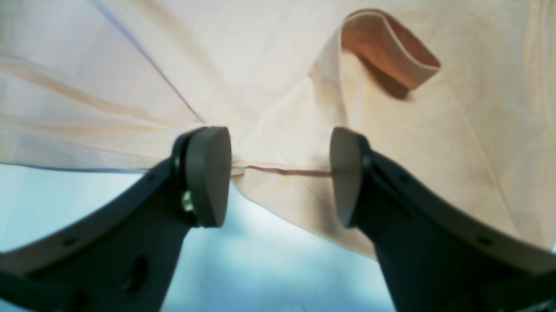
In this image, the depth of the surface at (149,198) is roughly 7 cm.
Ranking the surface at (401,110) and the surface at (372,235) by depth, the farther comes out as the surface at (401,110).
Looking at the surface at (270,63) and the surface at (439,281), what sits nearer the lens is the surface at (439,281).
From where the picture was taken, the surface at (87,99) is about 21 cm away.
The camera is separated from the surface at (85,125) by 20 cm.
